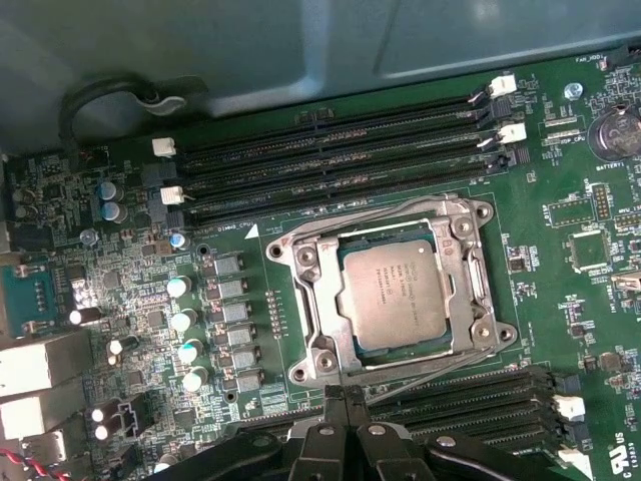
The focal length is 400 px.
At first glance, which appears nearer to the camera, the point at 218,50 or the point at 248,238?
the point at 218,50

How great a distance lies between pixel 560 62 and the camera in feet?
0.588

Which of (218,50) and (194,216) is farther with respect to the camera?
(194,216)

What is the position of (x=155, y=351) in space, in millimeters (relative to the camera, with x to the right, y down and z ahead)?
(-73, 47, 175)

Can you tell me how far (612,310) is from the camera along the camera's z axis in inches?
6.96

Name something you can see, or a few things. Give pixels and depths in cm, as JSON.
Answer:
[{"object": "lowered silvery metal-frame cpu cover", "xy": [386, 291], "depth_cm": 16.8}]

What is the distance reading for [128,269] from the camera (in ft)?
0.577

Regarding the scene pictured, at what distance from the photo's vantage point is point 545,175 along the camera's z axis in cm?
17.8

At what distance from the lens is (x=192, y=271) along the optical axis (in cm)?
17.6

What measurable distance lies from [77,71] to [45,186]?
7.3cm

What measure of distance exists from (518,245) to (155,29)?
164 millimetres

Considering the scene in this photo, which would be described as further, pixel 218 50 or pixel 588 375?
pixel 588 375

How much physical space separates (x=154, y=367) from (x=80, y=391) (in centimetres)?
3.3

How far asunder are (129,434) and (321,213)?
0.122 metres

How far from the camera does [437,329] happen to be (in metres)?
0.168

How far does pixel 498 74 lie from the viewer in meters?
0.179

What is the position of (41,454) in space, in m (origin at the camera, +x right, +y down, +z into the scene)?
(-0.113, 0.085, 0.159)

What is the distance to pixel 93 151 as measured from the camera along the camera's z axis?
0.582ft
